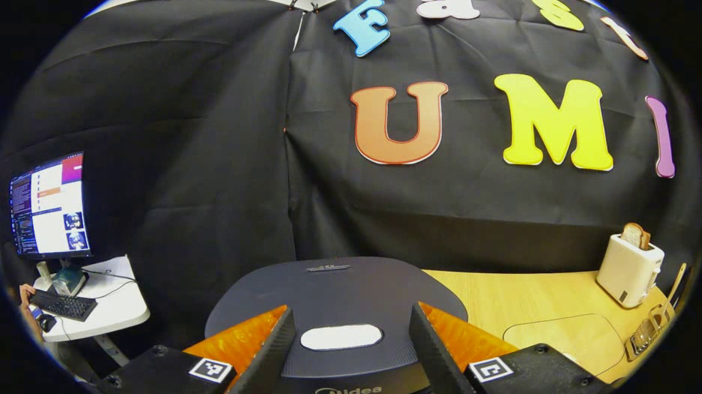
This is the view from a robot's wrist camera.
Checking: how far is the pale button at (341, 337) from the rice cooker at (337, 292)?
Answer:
7.0 cm
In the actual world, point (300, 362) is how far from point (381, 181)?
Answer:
62.4 cm
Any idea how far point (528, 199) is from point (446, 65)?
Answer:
49.5 cm
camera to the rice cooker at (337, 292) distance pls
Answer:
20.2 cm
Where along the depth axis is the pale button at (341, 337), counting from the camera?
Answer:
13.2 cm
